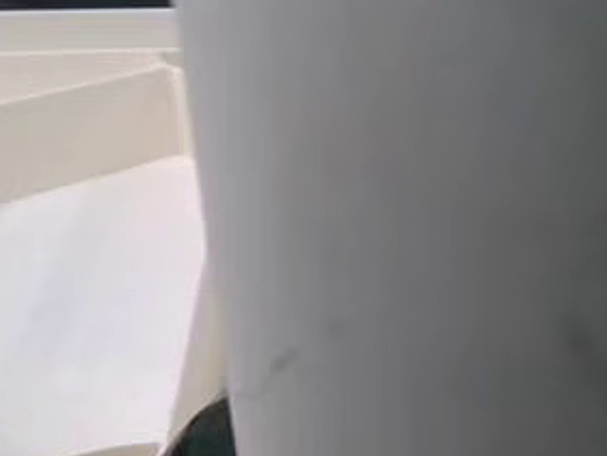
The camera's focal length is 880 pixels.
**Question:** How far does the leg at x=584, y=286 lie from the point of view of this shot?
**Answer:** 4.7 centimeters.

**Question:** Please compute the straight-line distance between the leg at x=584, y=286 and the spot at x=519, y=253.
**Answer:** Estimated: 0.4 centimeters.

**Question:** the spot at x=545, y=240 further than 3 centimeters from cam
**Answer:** yep

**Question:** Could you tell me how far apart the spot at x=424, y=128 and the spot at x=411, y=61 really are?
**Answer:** Straight line: 0.4 centimeters.

